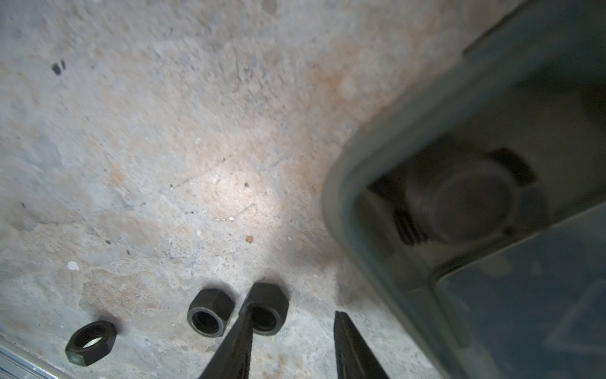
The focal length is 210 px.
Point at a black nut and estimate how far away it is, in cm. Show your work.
Pixel: (85, 351)
Opposite edges: (83, 327), (100, 359)
Apparent span = √((100 - 83)² + (359 - 327)²) = 36 px
Real span ≈ 2.3 cm
Depth = focal length · real span / apparent span = 210 · 2.3 / 36 = 13.4 cm
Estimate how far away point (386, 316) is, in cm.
10.3
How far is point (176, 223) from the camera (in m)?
0.105
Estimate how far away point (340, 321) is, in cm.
8.4
